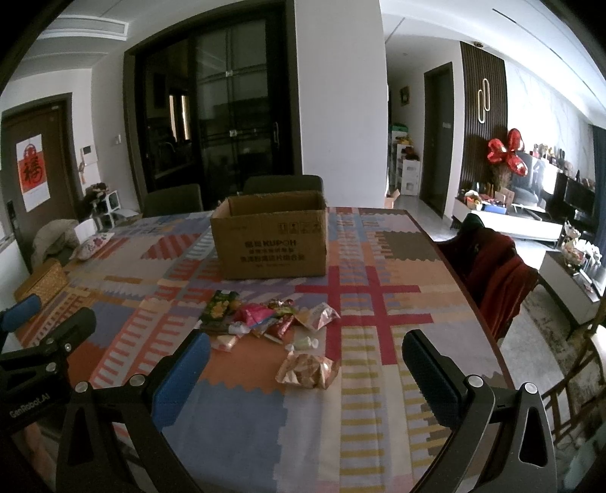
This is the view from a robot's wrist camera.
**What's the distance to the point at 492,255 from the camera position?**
49.2 cm

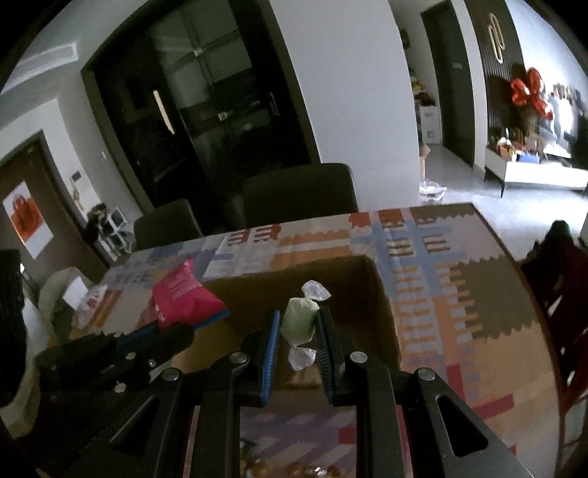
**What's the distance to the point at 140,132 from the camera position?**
130.0 cm

